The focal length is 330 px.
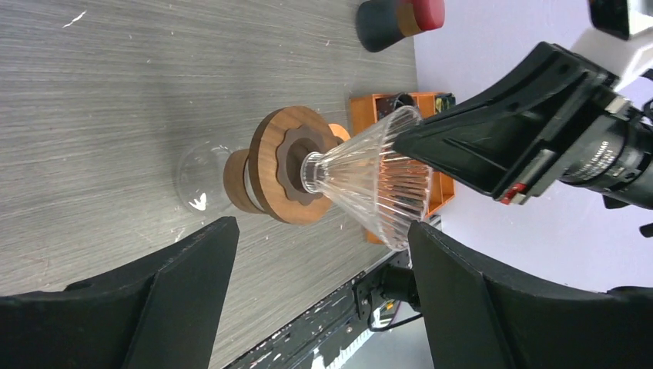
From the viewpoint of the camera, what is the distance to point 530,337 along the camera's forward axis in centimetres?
6.1

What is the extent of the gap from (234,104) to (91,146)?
15.8cm

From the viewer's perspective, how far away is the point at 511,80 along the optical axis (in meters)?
0.228

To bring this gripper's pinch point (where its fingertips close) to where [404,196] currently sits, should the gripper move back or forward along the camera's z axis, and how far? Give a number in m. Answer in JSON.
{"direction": "forward", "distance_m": 0.100}

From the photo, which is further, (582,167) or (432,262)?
(582,167)

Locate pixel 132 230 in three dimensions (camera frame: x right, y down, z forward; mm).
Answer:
(-182, 41, 309)

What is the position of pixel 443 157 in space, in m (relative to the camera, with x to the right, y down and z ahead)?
(0.086, -0.022, 0.244)

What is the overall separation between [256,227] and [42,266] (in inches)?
8.36

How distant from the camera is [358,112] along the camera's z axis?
0.566m

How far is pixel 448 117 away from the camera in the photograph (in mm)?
238

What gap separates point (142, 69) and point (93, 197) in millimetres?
129

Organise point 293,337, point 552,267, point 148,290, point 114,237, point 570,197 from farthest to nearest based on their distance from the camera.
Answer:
1. point 552,267
2. point 570,197
3. point 293,337
4. point 114,237
5. point 148,290

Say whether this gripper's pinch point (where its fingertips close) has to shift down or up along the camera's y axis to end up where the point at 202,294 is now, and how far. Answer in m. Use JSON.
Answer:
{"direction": "down", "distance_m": 0.017}

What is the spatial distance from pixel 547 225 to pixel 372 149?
0.723 m

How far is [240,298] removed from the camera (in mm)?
403

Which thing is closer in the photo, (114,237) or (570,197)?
(114,237)

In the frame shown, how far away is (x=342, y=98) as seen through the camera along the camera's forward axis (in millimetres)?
559

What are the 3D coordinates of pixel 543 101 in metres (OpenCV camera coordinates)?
(0.138, -0.054, 0.209)

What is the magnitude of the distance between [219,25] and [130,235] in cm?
25.0

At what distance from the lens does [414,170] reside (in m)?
0.255

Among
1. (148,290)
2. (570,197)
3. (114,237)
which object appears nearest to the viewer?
(148,290)

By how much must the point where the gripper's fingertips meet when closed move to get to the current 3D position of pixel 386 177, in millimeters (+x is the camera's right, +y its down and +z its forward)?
(48, -24, 101)

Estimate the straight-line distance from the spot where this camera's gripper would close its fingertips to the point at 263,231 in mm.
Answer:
294

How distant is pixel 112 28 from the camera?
297 mm

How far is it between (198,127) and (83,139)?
0.355 feet

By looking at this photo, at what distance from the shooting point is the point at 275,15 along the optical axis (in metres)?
0.446

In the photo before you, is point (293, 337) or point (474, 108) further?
point (293, 337)
